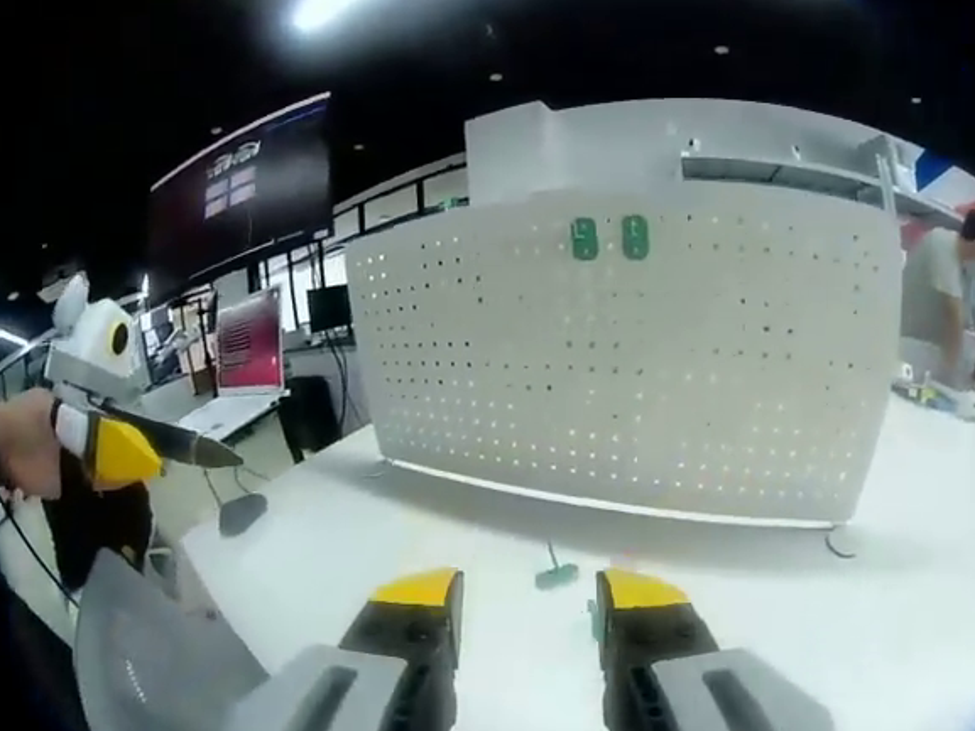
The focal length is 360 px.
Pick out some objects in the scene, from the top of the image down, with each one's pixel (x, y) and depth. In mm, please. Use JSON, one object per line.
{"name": "black computer monitor", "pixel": [328, 306], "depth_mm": 2575}
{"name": "white pegboard", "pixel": [718, 348], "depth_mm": 309}
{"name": "laptop", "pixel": [250, 380], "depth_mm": 682}
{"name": "black office chair", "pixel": [308, 414], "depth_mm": 2403}

